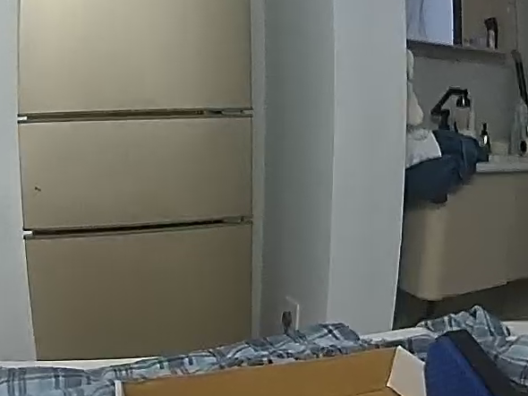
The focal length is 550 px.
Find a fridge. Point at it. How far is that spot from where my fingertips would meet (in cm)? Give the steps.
Where the fingertips would meet: pixel (197, 317), depth: about 13.1 cm
Fridge: pixel (136, 68), depth: about 116.4 cm
Forward = object depth - fingertip depth = 116.4 - 13.1 = 103.3 cm
Right of the fingertips: about -13.4 cm
Down from the fingertips: about -26.0 cm
Straight-line distance = sqrt(forward^2 + right^2 + down^2) = sqrt(103.3^2 + (-13.4)^2 + (-26.0)^2) = 107.4 cm
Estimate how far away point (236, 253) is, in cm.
127.2
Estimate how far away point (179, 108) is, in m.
1.20
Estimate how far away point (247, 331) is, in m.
1.30
